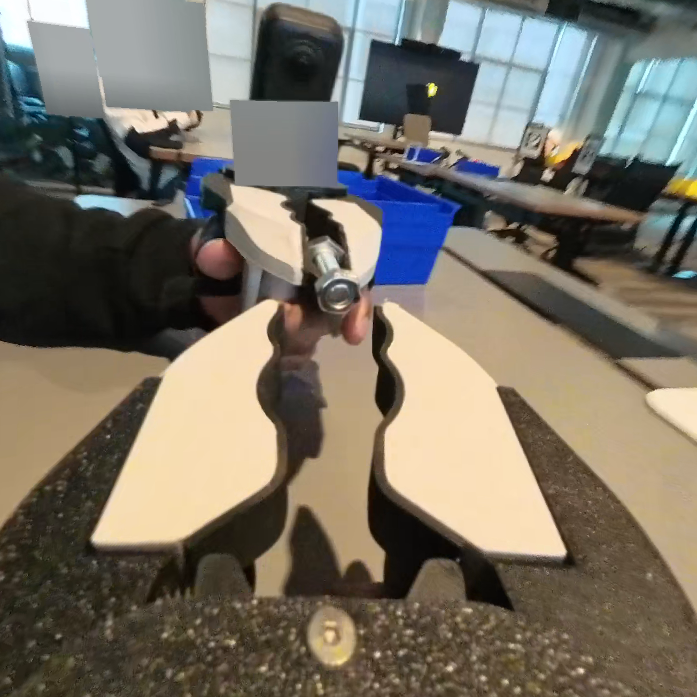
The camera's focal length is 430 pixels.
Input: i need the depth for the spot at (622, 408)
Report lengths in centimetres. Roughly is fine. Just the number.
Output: 36
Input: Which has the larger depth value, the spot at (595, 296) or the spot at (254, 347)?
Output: spot at (595, 296)
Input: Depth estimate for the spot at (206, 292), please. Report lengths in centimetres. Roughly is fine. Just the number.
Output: 21
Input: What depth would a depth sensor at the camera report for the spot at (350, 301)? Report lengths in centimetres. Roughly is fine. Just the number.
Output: 14
